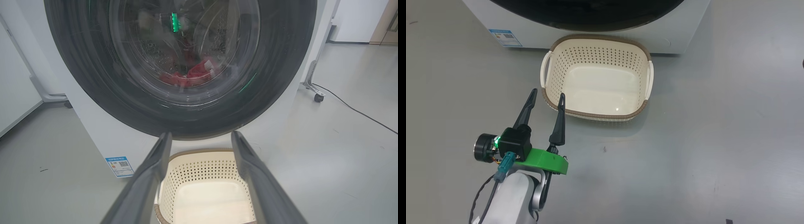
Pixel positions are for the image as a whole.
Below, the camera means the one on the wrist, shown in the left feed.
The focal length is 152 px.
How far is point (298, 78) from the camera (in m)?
0.383
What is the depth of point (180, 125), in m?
0.376
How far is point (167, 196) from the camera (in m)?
0.425
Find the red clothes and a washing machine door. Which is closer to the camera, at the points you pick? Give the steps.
Red clothes: pixel (192, 75), depth ≈ 43.9 cm
Washing machine door: pixel (93, 93), depth ≈ 30.7 cm
Comparison: 30.7 < 43.9
Answer: washing machine door
